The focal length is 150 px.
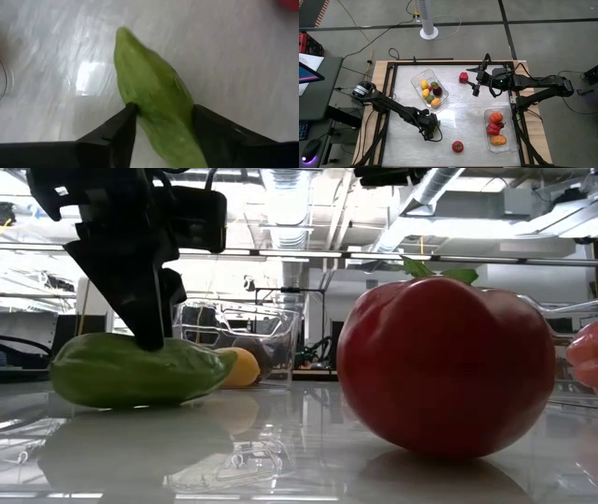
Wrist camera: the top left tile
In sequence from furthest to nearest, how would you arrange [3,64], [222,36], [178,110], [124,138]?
[222,36] > [3,64] > [178,110] > [124,138]

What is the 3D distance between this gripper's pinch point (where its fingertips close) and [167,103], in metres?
0.012

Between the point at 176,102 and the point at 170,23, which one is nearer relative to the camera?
the point at 176,102

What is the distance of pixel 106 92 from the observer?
14.3 centimetres

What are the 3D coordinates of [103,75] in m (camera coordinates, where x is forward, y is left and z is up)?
(0.143, 0.044, 0.010)

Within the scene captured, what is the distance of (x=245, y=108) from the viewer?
17.0 centimetres

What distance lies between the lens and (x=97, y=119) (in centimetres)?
14.2

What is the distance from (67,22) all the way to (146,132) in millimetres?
120

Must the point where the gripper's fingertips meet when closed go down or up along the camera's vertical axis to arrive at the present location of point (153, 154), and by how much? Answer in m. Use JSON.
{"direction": "down", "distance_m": 0.051}

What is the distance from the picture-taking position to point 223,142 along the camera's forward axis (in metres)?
0.067

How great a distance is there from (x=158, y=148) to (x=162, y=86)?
0.050 m

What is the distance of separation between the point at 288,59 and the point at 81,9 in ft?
0.772

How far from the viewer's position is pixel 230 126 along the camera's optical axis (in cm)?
7.1

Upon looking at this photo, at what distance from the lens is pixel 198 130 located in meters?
0.094

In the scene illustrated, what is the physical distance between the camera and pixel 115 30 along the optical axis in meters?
0.144

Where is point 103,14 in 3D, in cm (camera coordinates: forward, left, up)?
(14.2, 4.5, 6.8)

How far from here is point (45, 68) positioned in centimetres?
13.4

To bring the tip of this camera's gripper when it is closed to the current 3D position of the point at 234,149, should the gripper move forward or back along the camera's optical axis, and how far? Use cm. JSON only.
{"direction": "back", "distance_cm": 5.0}

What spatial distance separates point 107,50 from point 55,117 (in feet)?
0.252

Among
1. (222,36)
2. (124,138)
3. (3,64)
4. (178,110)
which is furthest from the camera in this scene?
(222,36)

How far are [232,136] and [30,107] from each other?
15.6 centimetres

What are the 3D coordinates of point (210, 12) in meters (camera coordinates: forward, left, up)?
(0.161, -0.064, 0.078)

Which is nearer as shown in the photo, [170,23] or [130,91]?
[130,91]

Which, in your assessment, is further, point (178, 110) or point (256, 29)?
point (256, 29)

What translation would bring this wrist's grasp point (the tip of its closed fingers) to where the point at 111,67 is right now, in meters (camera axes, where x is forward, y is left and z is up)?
(0.034, 0.048, 0.036)

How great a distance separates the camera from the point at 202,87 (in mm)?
160

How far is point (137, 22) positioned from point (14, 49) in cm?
11.1
